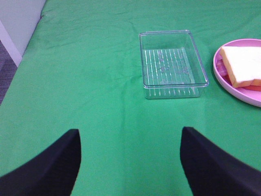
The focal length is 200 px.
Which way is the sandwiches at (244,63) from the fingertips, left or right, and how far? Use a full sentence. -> The left/right displacement of the sandwiches at (244,63) relative to the tool tip is 0.252 m right.
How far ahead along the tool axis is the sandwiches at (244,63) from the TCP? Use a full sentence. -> Projected onto the approach axis, the distance from the fingertips to the sandwiches at (244,63) comes to 0.322 m.
